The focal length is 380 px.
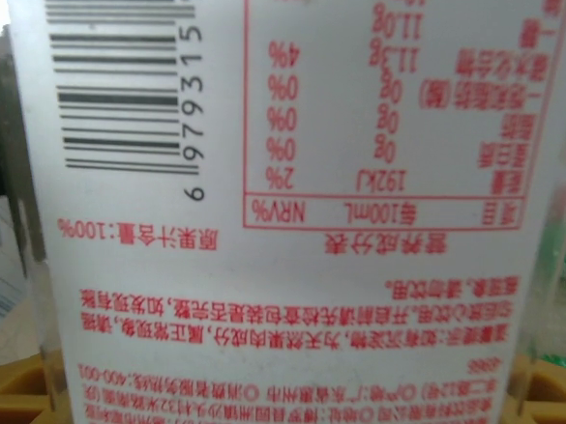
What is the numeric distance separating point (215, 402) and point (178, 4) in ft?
0.161

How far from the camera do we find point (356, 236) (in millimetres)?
46

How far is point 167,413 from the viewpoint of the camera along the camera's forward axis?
0.167 ft

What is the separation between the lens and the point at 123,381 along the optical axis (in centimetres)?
5.0

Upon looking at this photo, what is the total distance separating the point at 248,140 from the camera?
0.143ft

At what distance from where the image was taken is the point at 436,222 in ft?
0.154

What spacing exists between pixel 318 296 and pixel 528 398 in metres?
0.044

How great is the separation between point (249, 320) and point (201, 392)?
0.039 ft

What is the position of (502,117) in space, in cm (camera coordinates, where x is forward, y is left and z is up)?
(4.5, -2.6, 1.1)

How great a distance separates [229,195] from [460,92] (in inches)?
1.15

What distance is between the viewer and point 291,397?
0.051m

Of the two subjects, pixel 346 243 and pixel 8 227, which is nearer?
pixel 346 243

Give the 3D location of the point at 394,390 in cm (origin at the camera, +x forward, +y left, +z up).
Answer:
(5.0, -1.5, -2.3)

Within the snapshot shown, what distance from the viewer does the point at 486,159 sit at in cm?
4.6

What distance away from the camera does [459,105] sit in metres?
0.044

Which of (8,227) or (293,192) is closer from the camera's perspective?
(293,192)

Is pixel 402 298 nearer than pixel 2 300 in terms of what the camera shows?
Yes

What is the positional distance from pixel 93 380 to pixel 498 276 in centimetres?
5.5

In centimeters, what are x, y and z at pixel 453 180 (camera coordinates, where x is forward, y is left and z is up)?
(4.6, -2.1, 0.4)

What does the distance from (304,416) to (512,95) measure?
0.160ft

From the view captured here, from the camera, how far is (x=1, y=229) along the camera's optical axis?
2.084ft
